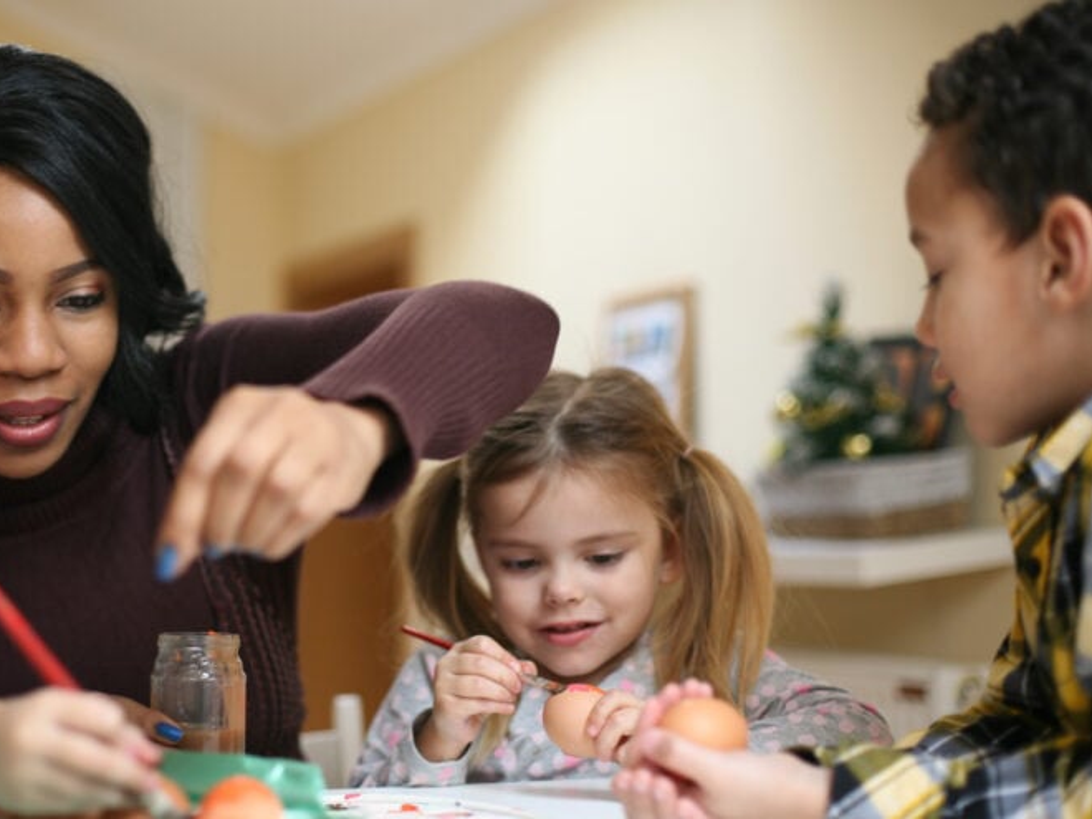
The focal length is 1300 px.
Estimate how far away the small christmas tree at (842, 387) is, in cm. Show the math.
Endpoints: (838, 282), (838, 462)
Physical size: about 31.1 cm
Apparent size = 462 - 282 = 180 px
Distance from the camera = focal length * physical size / apparent size = 1300 * 31.1 / 180 = 224.6 cm
